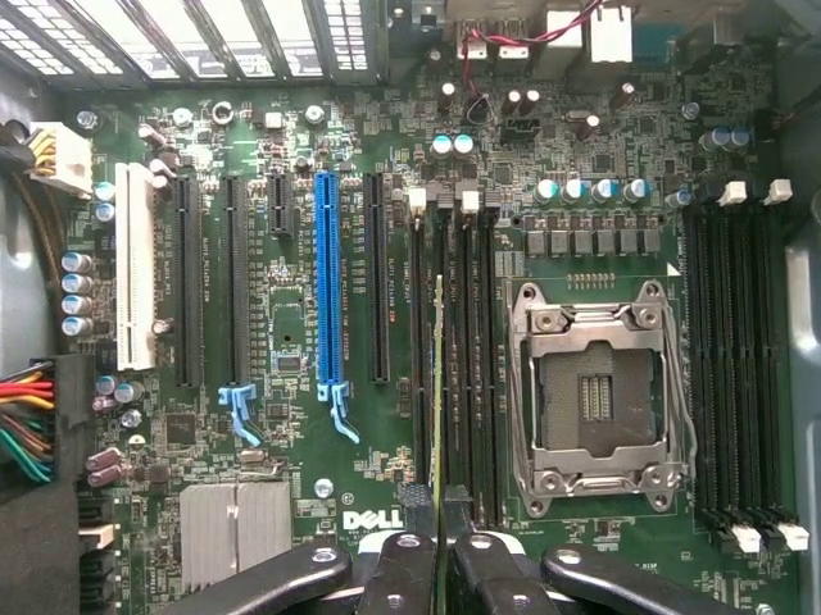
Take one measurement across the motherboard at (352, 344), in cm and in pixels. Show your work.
True size ≈ 31.3 cm
Edges: (83, 353), (783, 330)
Size in pixels = √((783 - 83)² + (353 - 330)²) = 700 px
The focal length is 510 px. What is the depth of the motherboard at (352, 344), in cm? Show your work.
Distance = focal length · true size / size in pixels = 510 · 31.3 / 700 = 22.8 cm
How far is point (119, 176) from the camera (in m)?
0.208
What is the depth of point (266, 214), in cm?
22.4
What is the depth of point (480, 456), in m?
0.220
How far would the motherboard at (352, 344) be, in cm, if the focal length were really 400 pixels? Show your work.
Distance = focal length · true size / size in pixels = 400 · 31.3 / 700 = 17.9 cm
